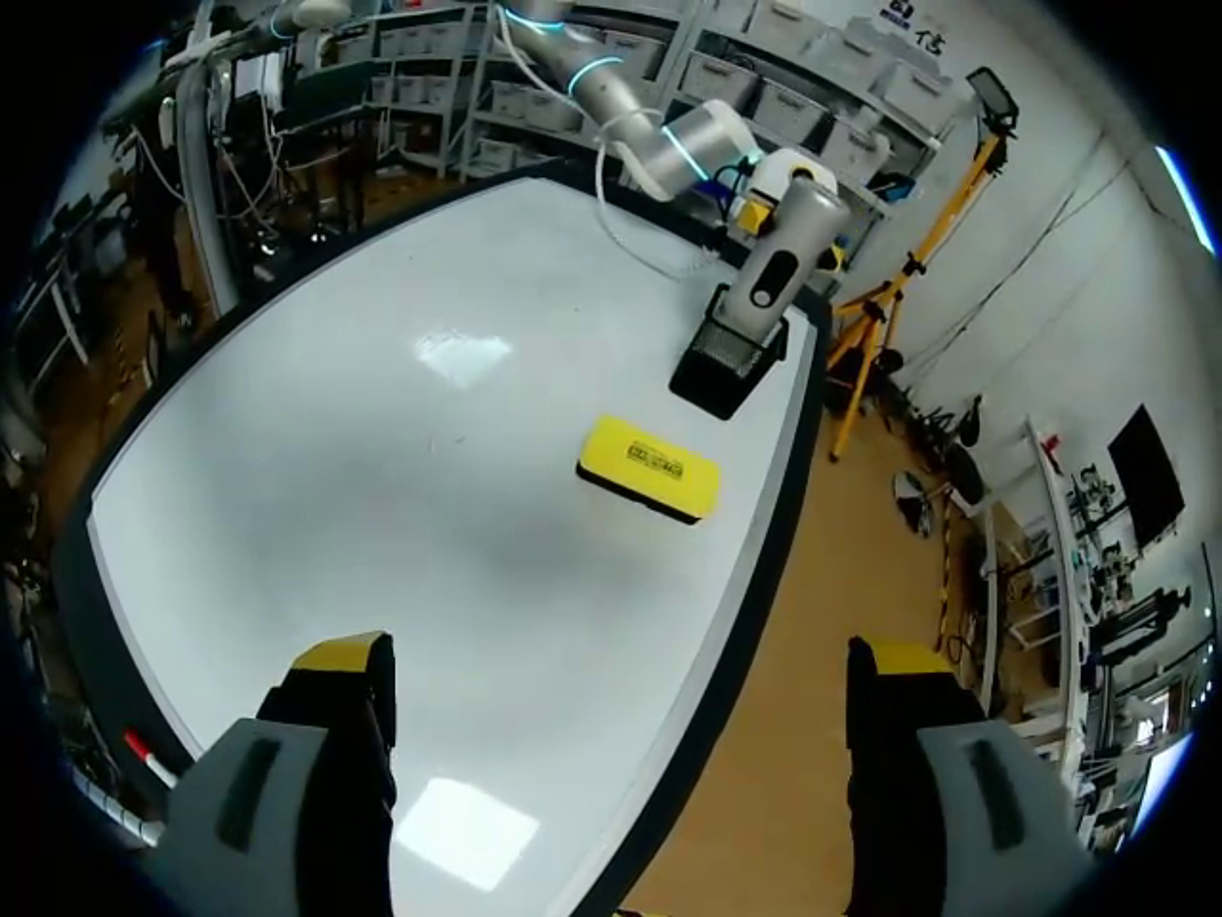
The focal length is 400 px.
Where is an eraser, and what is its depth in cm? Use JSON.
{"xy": [650, 469], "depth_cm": 30.6}
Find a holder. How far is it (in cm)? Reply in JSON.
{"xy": [726, 365], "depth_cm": 34.9}
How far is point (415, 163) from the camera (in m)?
2.004
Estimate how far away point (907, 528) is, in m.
1.594
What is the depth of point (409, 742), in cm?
18.2
